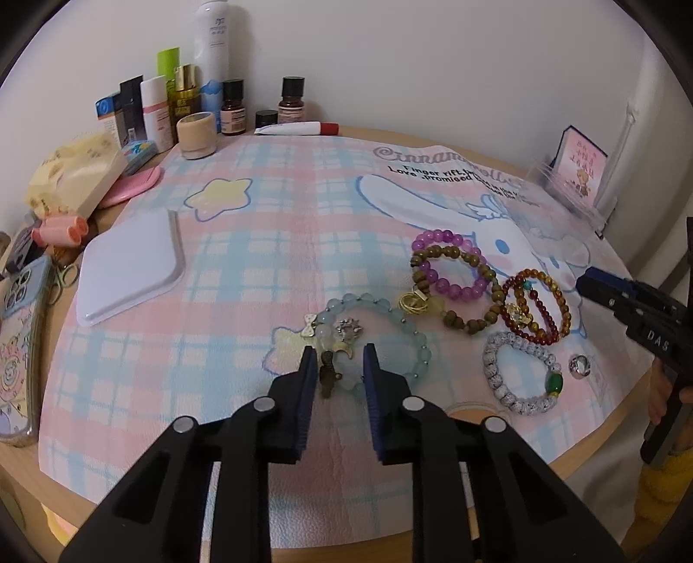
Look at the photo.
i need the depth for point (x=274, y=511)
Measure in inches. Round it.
roughly 3 in
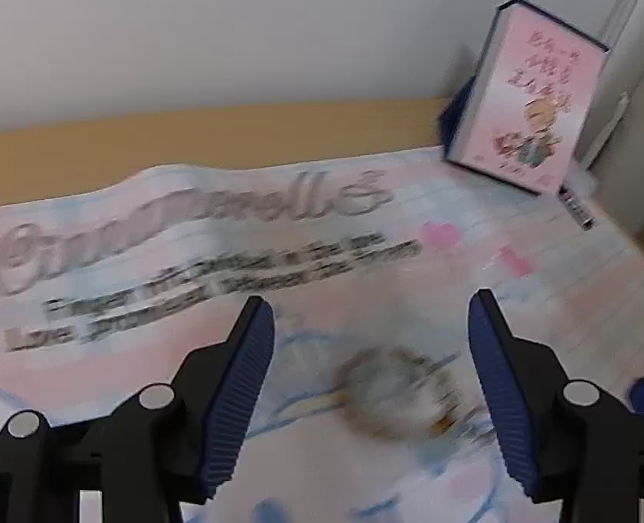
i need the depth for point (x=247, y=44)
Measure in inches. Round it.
roughly 14 in
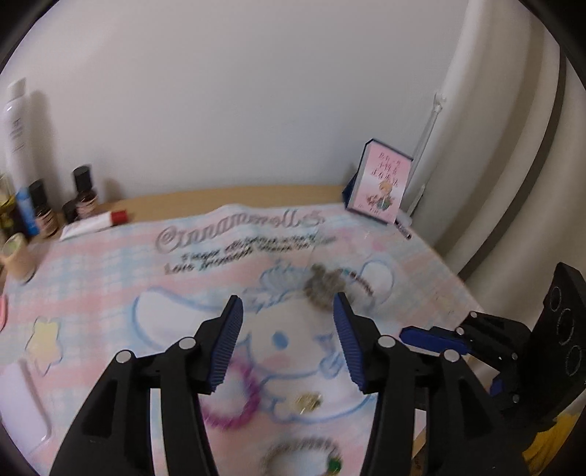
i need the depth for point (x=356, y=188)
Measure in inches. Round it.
roughly 17 in
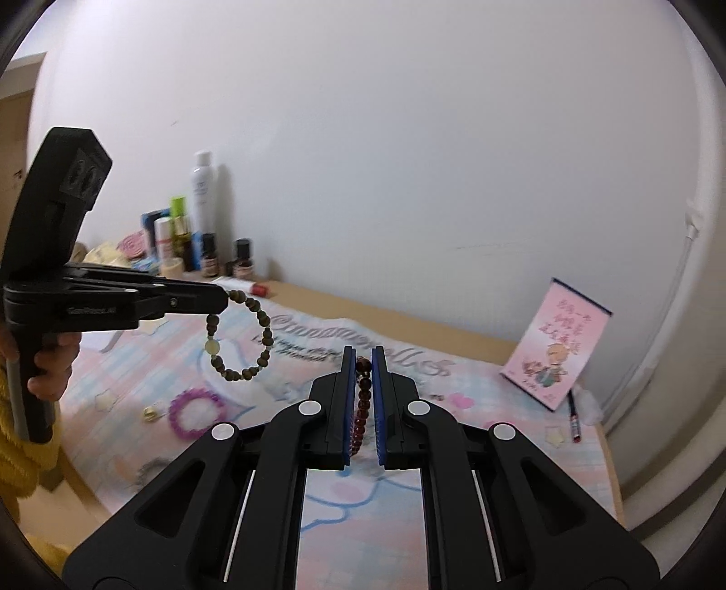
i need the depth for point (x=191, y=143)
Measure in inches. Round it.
roughly 18 in
